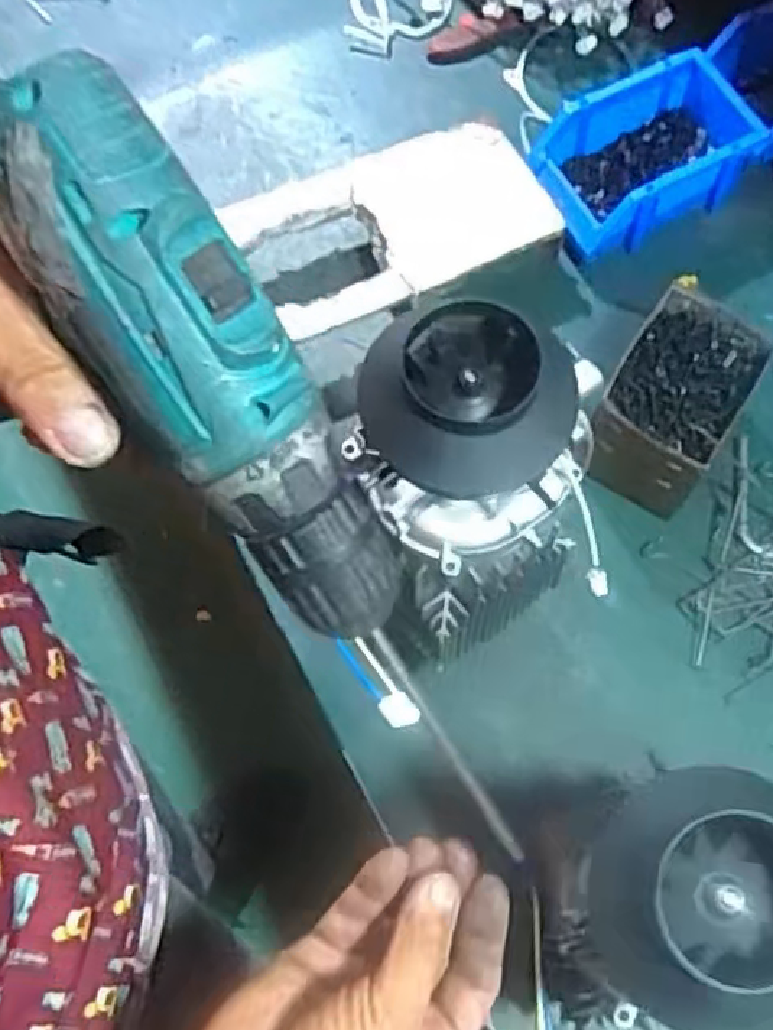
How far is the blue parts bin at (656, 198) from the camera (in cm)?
86.4
